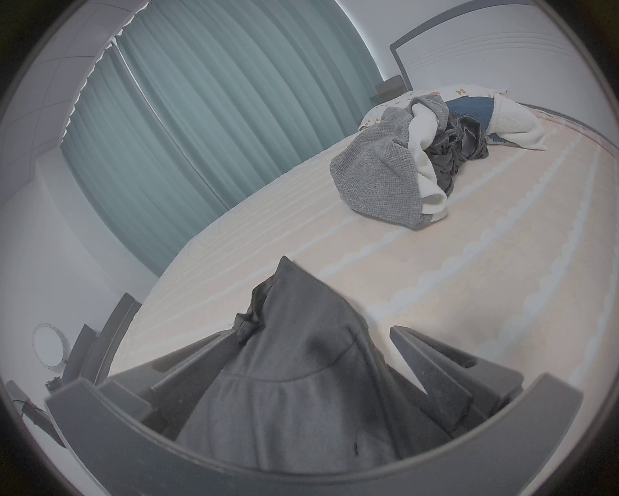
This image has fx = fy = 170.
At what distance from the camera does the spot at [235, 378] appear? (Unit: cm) about 14.4 cm
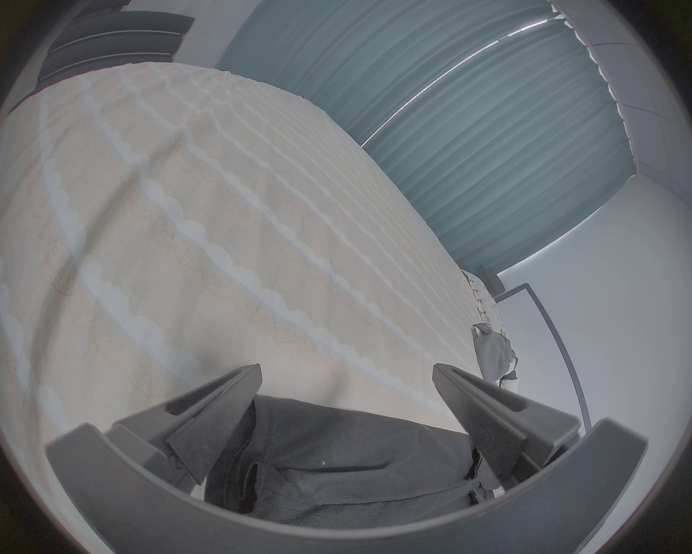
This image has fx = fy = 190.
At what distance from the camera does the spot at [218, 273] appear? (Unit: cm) about 12.2 cm
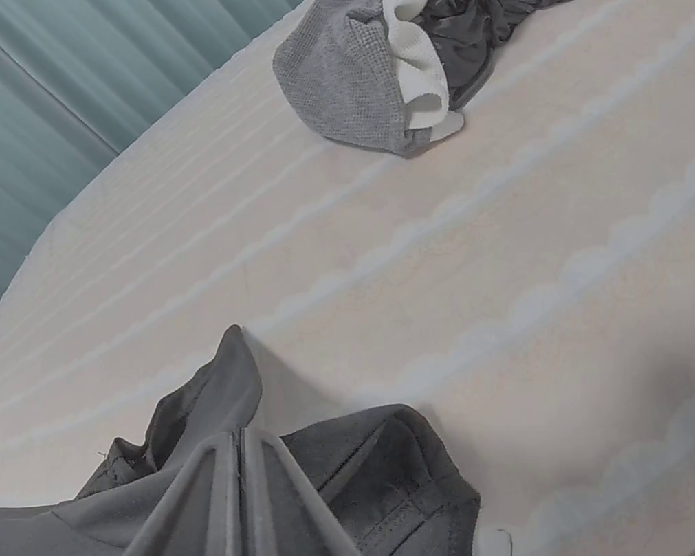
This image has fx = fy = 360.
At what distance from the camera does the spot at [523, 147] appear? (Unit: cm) about 21.0 cm
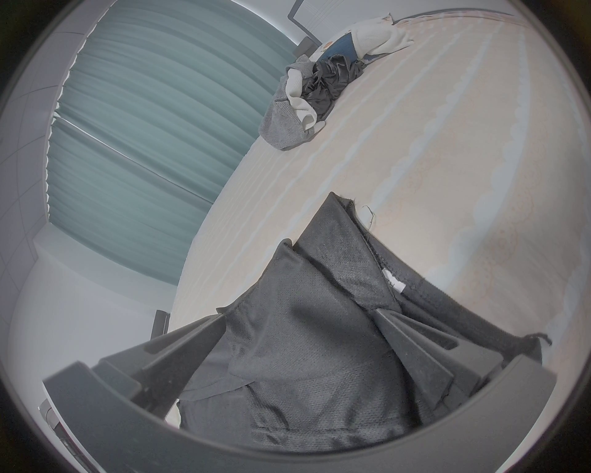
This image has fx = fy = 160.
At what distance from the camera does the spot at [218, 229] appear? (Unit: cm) about 56.0 cm
